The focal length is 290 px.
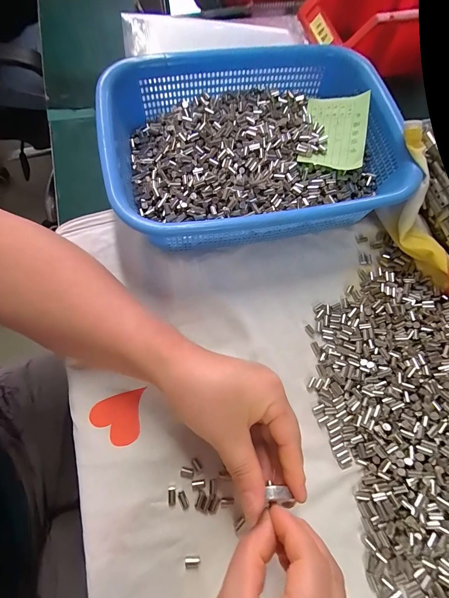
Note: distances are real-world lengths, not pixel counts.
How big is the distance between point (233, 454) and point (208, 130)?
0.975ft

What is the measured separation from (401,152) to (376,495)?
308mm

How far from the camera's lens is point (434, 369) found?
26.0cm

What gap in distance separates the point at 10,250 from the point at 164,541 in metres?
0.251

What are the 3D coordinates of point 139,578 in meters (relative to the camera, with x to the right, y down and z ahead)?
(-0.062, 0.205, 0.213)

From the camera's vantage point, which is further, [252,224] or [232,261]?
[232,261]

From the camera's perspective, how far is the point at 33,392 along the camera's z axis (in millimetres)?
374

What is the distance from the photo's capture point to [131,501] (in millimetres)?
227

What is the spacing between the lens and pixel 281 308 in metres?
0.289

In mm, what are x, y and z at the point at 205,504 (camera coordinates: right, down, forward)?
(-15, 162, 229)

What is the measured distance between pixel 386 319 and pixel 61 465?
423 mm

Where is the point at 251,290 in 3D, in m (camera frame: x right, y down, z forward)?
(0.027, -0.008, 0.289)

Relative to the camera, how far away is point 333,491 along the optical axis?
240 millimetres

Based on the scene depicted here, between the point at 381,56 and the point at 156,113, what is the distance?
0.950ft

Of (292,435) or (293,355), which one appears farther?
(293,355)

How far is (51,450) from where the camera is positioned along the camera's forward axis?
36.9cm

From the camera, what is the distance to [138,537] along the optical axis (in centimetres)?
22.1

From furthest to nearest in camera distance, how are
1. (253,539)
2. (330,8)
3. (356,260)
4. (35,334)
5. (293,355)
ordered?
1. (330,8)
2. (356,260)
3. (293,355)
4. (35,334)
5. (253,539)

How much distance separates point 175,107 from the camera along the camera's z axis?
0.331m

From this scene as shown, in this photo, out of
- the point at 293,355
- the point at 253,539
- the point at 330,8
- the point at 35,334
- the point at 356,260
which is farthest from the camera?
the point at 330,8

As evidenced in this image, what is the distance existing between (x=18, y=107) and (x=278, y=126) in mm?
797

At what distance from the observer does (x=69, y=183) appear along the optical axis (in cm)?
39.6

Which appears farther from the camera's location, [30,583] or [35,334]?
[30,583]
